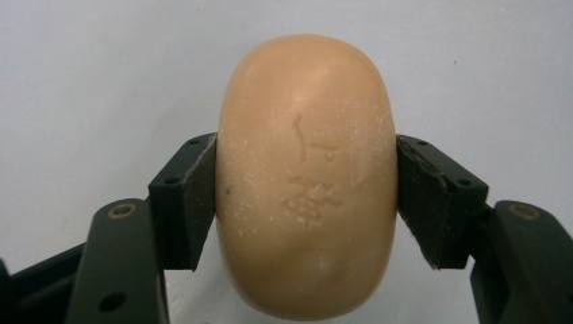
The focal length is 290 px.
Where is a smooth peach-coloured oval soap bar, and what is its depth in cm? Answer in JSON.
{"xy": [307, 173], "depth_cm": 8.3}
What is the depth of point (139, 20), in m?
0.162
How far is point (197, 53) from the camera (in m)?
0.160
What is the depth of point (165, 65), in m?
0.158
